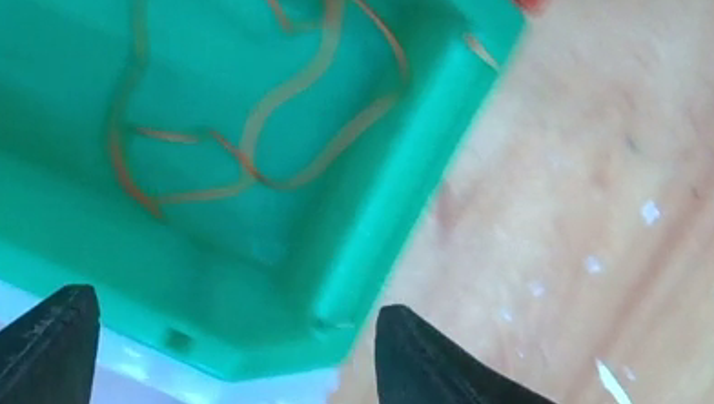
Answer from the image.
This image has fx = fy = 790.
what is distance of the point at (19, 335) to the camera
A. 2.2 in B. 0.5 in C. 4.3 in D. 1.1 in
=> C
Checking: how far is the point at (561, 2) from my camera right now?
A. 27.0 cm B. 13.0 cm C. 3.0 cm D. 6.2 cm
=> A
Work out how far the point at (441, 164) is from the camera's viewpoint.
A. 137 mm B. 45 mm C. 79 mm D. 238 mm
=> D
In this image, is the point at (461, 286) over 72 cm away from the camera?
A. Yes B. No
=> B
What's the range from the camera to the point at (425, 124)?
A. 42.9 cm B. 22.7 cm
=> B
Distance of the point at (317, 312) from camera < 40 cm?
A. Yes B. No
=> A
